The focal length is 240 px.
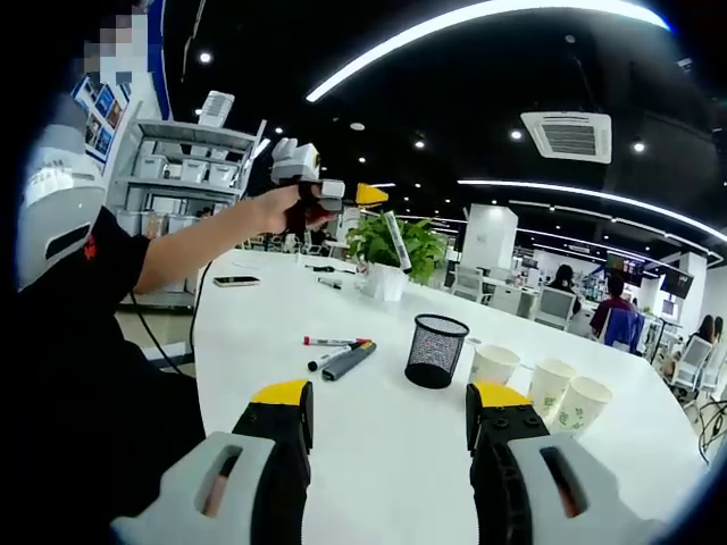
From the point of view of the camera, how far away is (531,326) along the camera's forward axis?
0.838 m

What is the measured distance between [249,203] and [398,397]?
1.179ft

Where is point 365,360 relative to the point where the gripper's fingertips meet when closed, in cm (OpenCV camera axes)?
(-3.9, 9.2, 27.0)

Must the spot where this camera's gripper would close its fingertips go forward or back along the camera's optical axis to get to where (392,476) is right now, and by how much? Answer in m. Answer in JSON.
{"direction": "forward", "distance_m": 0.037}

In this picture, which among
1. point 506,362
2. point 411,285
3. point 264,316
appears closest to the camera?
point 506,362

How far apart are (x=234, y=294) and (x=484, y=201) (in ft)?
19.498

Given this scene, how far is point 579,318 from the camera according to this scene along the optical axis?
80.46 inches

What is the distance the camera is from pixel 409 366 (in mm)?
366

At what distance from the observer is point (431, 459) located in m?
0.192

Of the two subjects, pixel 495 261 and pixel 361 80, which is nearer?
pixel 361 80

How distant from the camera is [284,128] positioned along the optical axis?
3.423 m

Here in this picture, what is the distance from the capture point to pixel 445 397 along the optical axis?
0.314 meters

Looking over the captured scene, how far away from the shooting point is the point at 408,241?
0.791 m

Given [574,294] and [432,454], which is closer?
[432,454]

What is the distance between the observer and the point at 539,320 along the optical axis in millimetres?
2214

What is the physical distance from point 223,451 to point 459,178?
5159mm

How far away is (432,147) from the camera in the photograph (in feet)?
11.434

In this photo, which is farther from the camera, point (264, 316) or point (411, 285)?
point (411, 285)

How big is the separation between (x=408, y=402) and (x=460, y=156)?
13.535ft

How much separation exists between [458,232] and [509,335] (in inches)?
192.37

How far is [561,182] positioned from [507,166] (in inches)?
41.89

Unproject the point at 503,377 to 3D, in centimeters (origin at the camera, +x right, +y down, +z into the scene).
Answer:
(16.7, 14.0, 27.6)

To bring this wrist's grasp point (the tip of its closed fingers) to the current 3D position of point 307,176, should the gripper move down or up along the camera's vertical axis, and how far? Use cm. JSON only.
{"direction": "up", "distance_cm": 19.8}

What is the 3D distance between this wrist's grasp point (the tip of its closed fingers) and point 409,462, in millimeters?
145

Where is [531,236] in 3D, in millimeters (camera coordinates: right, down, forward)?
(3733, -965, 5096)

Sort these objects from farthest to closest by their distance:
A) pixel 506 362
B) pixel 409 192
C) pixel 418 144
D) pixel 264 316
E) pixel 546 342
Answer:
pixel 409 192 > pixel 418 144 > pixel 546 342 > pixel 264 316 > pixel 506 362

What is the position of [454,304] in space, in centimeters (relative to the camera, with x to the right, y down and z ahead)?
(32.9, 13.2, 103.3)
